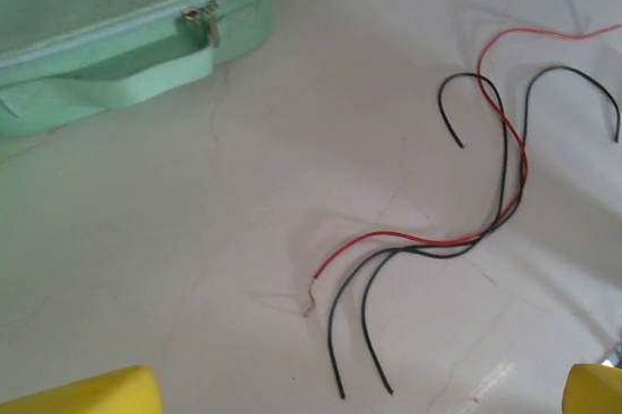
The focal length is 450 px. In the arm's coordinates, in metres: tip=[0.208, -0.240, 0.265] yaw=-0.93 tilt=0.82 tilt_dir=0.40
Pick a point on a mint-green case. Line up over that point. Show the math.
Mint-green case: at (97, 30)
Spot straight below the gripper: (277, 383)
Error right in the image: about -0.129 m
Error up in the image: about 0.211 m
Image right, in the arm's axes = (cos(yaw), sin(yaw)) = (cos(-0.93), sin(-0.93)) = (0.598, -0.802)
Image up, in the arm's axes = (-sin(yaw), cos(yaw)) = (0.802, 0.598)
Move = error right * image right + error up * image up = -0.129 * (0.598, -0.802) + 0.211 * (0.802, 0.598) = (0.092, 0.230) m
New position = tip + move = (0.208, -0.240) + (0.092, 0.230) = (0.300, -0.010) m
Distance to move = sqrt(0.092^2 + 0.230^2) = 0.248 m
Lined up before moving (within 0.02 m)? 0.248 >= 0.02, so no
